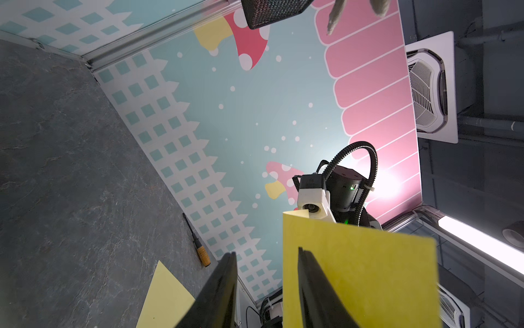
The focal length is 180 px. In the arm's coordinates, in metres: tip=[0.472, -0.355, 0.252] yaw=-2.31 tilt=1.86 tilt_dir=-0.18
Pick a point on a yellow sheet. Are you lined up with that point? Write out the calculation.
Yellow sheet: pixel (168, 302)
Going straight down, the gripper lands: below the image
Gap right in the image ≈ 0.049 m
Gap up in the image ≈ 0.282 m
Image right, in the arm's axes = (cos(yaw), sin(yaw)) = (cos(-2.31), sin(-2.31)) = (-0.674, -0.739)
Image up, in the arm's axes = (-sin(yaw), cos(yaw)) = (0.739, -0.674)
Move = gap right × image right + gap up × image up = 0.049 × (-0.674, -0.739) + 0.282 × (0.739, -0.674) = (0.175, -0.226) m
Target = tip + move = (0.472, -0.355) + (0.175, -0.226) = (0.647, -0.581) m
Length of the move = √(0.175² + (-0.226)²) = 0.286 m
Lined up (within 0.02 m)? 0.286 ≥ 0.02, so no
